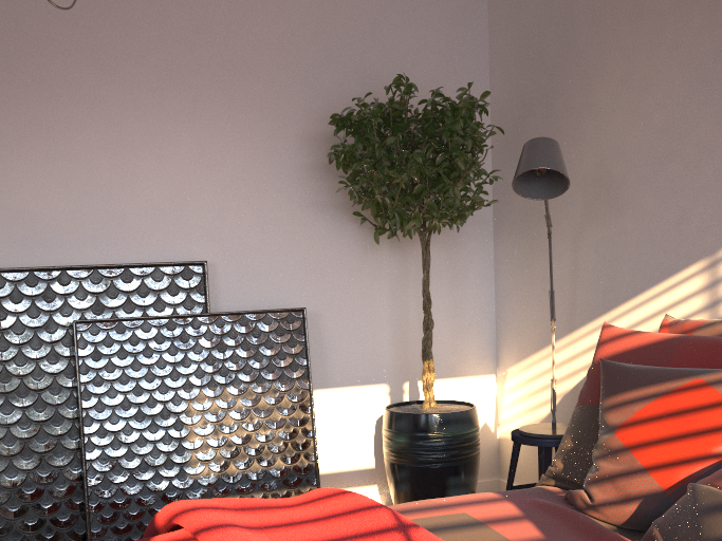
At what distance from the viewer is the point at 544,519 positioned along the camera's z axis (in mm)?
2343

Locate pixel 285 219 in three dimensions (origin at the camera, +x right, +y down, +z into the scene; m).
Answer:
(-0.35, -0.24, 4.36)

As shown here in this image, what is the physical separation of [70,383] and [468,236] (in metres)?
2.06

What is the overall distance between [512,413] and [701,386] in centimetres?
218

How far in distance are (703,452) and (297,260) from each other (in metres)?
2.39

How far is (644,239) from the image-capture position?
3719 millimetres

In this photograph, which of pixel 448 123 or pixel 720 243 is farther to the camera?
pixel 448 123

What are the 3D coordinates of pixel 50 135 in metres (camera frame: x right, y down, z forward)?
(-1.32, -0.57, 3.96)

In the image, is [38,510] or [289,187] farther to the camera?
[289,187]

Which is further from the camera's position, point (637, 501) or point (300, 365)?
point (300, 365)

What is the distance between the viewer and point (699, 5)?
3430 mm

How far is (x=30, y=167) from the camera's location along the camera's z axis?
393cm

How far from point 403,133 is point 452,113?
23cm

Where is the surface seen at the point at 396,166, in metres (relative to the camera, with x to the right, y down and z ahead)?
(0.15, -0.44, 4.05)

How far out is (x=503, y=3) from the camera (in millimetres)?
4629

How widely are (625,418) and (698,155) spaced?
1303 mm

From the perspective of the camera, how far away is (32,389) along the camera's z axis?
3.81 metres

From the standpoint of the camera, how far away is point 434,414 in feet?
13.2

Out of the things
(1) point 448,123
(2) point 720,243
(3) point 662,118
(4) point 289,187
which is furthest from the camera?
(4) point 289,187

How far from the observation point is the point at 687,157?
349cm

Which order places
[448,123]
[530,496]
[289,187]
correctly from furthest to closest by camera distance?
[289,187] > [448,123] > [530,496]

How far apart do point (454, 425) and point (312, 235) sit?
3.64 feet

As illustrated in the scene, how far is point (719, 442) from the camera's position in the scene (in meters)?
2.34
